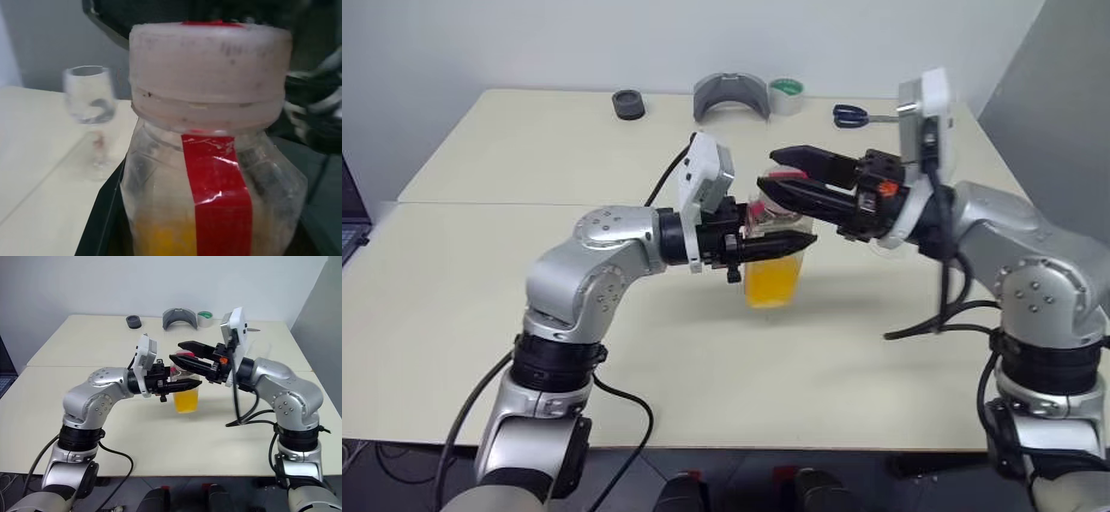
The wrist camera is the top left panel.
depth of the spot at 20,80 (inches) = 28.4
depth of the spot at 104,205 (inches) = 2.5
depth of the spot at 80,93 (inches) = 11.1
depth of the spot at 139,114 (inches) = 2.4
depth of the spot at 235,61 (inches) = 2.0
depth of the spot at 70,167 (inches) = 14.3
